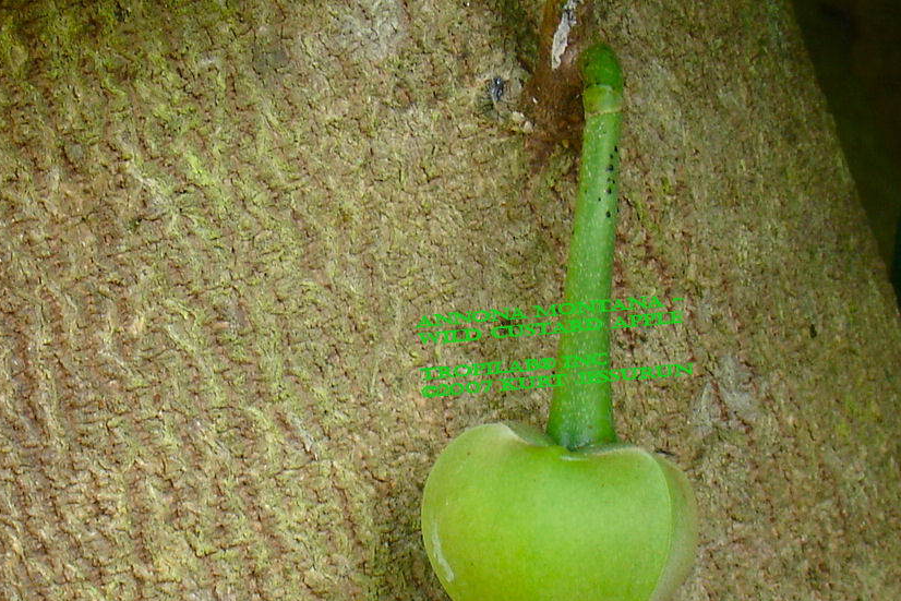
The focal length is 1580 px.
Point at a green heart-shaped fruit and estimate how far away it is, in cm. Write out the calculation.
Pixel: (555, 542)
Edges: (422, 514), (687, 571)
Apparent span = √((687 - 422)² + (571 - 514)²) = 271 px
Real span ≈ 3.0 cm
Distance = focal length · real span / apparent span = 1580 · 3.0 / 271 = 17.5 cm
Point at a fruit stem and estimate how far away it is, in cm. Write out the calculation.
Pixel: (590, 267)
Edges: (579, 445), (604, 48)
Apparent span = √((604 - 579)² + (445 - 48)²) = 398 px
Real span ≈ 4.6 cm
Distance = focal length · real span / apparent span = 1580 · 4.6 / 398 = 18.3 cm
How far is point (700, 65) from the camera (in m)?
0.209
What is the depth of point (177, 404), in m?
0.192
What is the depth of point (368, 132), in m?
0.195
